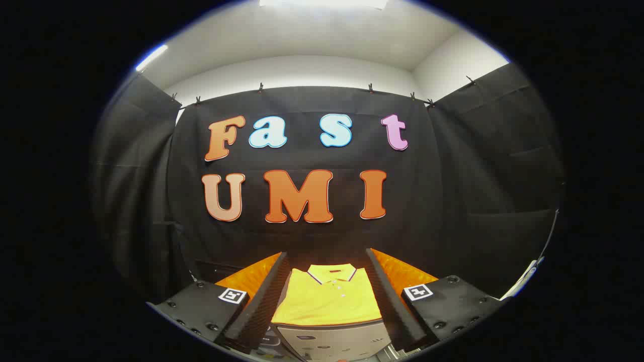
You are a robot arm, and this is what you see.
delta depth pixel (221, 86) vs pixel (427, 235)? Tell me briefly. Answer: That's about 143 mm.
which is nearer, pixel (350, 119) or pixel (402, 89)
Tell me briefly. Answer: Pixel (350, 119) is nearer the lens.
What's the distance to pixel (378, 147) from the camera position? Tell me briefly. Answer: That's 948 mm.
